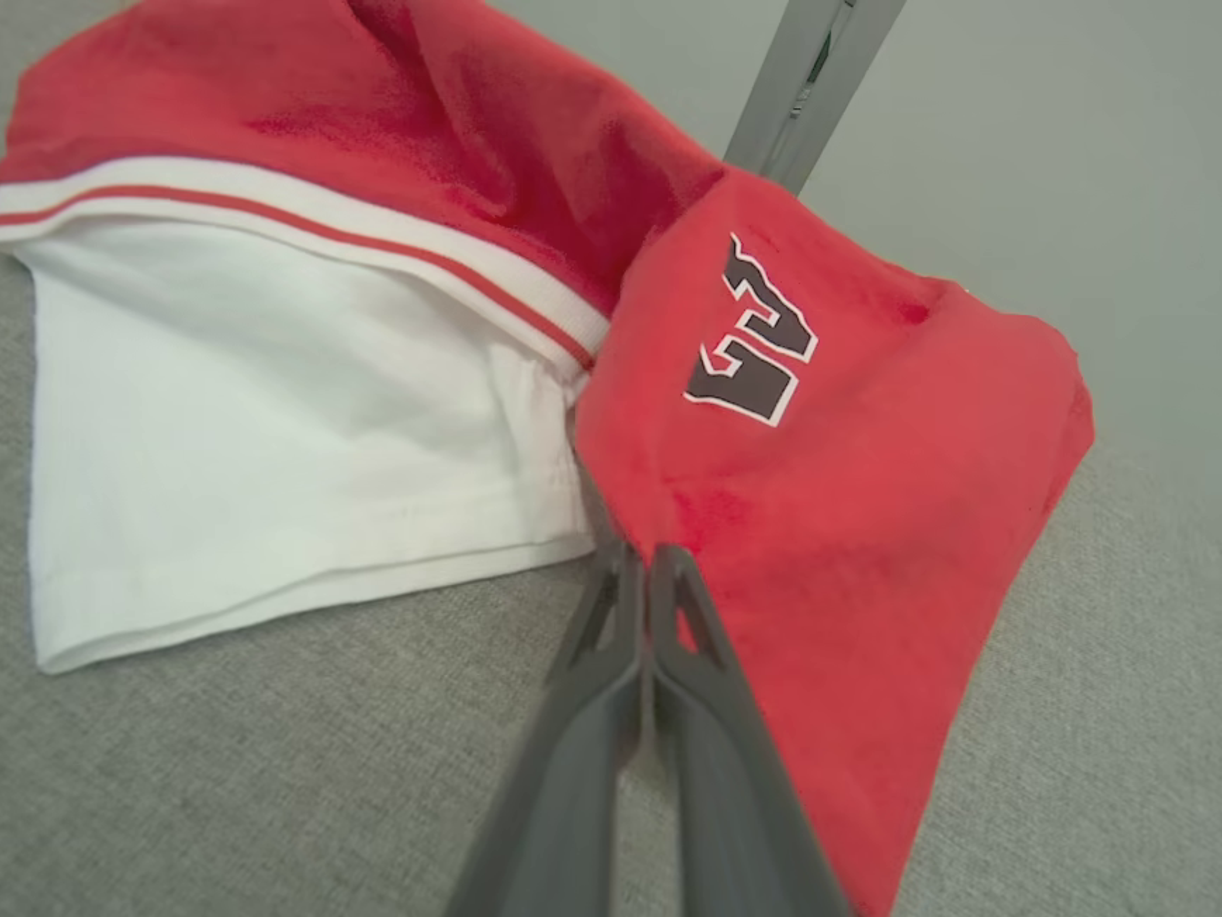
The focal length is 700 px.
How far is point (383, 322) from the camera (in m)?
0.167
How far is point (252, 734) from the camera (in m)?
0.134
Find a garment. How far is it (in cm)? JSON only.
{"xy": [373, 236], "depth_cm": 16.5}
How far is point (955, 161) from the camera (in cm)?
53.2
